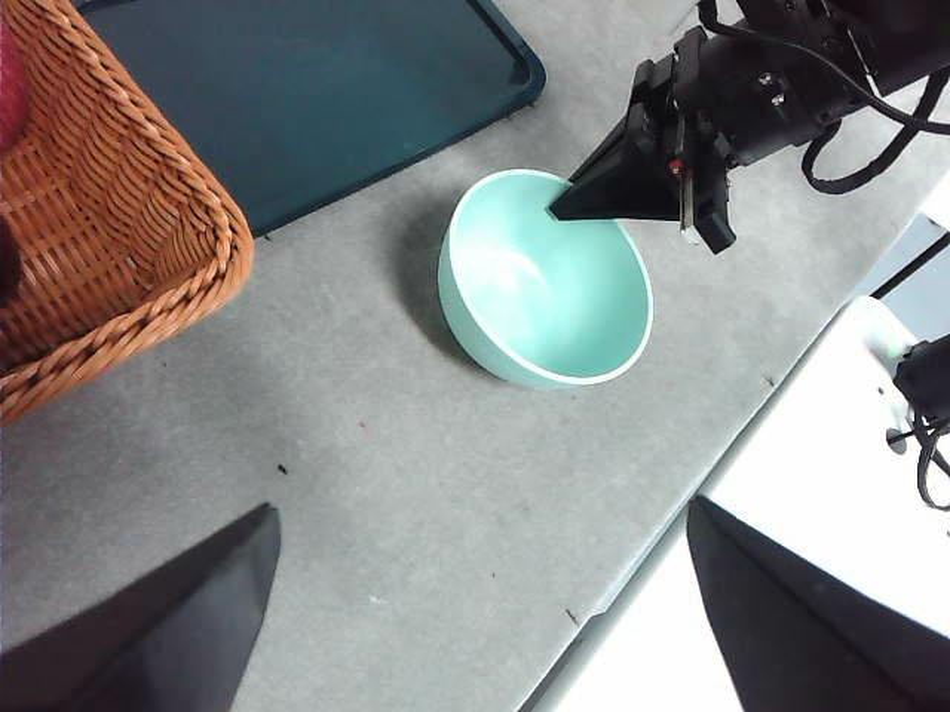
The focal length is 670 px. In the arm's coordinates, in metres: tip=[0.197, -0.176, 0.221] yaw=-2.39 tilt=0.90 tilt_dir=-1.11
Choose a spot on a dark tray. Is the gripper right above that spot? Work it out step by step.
Dark tray: at (296, 104)
Going straight down, the gripper lands at: (333, 634)
Offset right in the image ~ -0.052 m
Offset up in the image ~ 0.276 m
Image right, in the arm's axes = (cos(yaw), sin(yaw)) = (cos(-2.39), sin(-2.39)) = (-0.731, -0.683)
Image up, in the arm's axes = (-sin(yaw), cos(yaw)) = (0.683, -0.731)
Move = offset right * image right + offset up * image up = -0.052 * (-0.731, -0.683) + 0.276 * (0.683, -0.731) = (0.227, -0.166) m
Target = tip + move = (0.197, -0.176) + (0.227, -0.166) = (0.424, -0.342) m
Distance to move = sqrt(0.227**2 + (-0.166)**2) = 0.281 m
Lined up (within 0.02 m)? 0.281 >= 0.02, so no
